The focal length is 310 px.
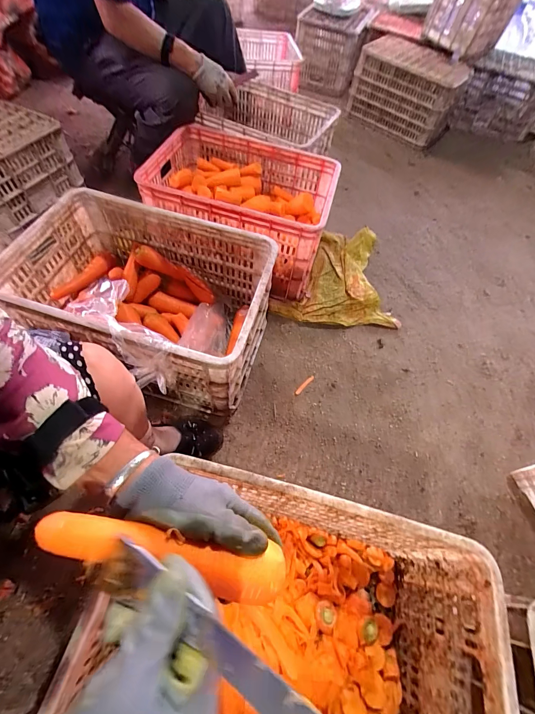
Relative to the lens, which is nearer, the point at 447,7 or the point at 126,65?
the point at 126,65

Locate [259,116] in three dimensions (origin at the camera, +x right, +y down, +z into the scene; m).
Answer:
(-0.032, -0.984, 1.277)

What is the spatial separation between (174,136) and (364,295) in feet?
2.41

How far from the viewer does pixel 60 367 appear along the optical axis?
295mm

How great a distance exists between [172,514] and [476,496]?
0.78 metres

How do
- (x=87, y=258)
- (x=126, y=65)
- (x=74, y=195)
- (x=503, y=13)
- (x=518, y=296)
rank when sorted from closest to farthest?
(x=74, y=195) → (x=87, y=258) → (x=126, y=65) → (x=518, y=296) → (x=503, y=13)

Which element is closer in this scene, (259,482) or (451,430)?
(259,482)

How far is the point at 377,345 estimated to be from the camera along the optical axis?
934 mm

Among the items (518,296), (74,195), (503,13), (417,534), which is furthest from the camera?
(503,13)

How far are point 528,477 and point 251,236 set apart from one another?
84.8 cm

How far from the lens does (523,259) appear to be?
1.20 m

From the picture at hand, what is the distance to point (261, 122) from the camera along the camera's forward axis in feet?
4.31

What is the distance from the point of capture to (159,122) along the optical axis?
0.89m

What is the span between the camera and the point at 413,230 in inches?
47.72

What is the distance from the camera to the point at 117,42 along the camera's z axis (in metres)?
0.91

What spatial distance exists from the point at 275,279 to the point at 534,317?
889 mm

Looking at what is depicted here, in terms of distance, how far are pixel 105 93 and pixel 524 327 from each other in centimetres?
155.7

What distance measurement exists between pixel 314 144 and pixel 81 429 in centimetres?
109.3

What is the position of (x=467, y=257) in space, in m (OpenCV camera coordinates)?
(0.764, -0.381, 1.195)

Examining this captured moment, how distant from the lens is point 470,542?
44.7 centimetres

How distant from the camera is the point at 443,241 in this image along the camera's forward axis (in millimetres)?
1220

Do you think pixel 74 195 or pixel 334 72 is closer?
pixel 74 195

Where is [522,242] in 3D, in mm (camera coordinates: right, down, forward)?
(1013, -453, 1241)
